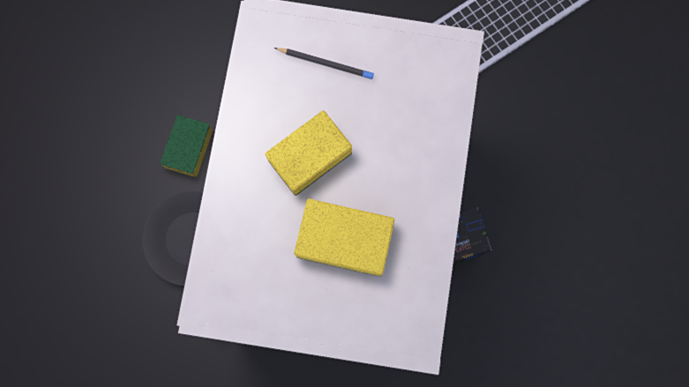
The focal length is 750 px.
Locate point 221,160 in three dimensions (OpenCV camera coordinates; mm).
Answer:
(-153, -41, 936)

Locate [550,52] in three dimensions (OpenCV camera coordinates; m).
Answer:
(0.398, -0.272, 1.437)

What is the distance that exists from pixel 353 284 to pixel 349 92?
0.795 ft

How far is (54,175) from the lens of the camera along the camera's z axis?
1401 millimetres

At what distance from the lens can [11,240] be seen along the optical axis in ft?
4.532

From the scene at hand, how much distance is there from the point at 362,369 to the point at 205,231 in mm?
534

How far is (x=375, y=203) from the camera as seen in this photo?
92.6 cm

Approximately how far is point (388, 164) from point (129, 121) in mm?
675

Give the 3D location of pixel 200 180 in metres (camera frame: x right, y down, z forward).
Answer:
(-0.267, -0.025, 1.398)

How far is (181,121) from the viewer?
54.21 inches

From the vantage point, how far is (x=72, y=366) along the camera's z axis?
1.343m

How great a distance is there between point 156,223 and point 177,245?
0.181 ft

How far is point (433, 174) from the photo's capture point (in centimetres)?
93.2

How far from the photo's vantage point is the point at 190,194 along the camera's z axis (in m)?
1.374

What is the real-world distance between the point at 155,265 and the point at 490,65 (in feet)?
2.391

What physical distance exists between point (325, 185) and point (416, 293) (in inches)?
6.78

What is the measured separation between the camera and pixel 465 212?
4.113 feet

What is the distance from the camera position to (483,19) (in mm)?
1431
